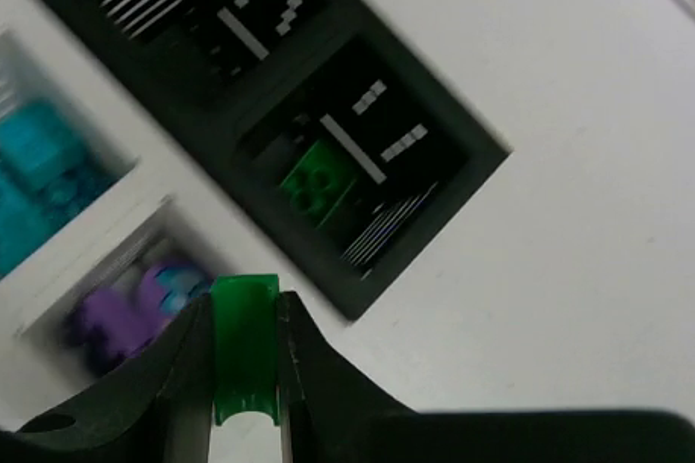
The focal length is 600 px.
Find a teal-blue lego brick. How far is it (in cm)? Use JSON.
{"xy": [34, 141], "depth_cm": 28.5}
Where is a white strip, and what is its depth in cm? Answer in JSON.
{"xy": [328, 122], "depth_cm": 34.3}
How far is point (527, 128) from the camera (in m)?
0.420
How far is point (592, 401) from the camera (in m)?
0.395
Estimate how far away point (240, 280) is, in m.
0.147
